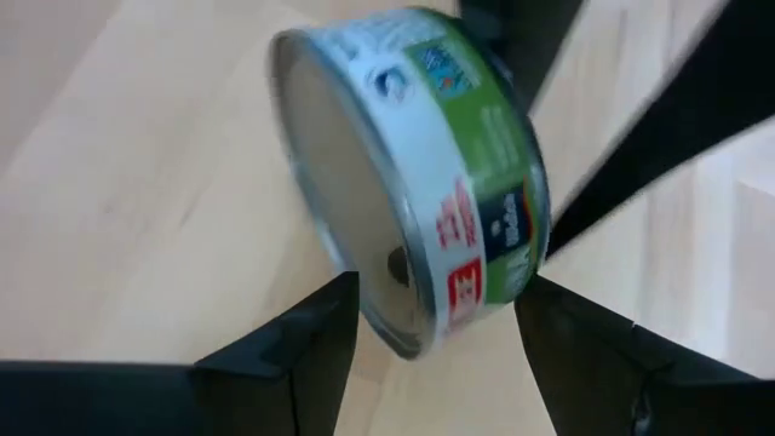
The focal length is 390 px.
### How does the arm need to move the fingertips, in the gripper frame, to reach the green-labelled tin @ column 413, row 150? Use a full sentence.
The fingertips will meet the green-labelled tin after a gripper-frame move of 0.01m to the left, 0.04m up and 0.03m back.

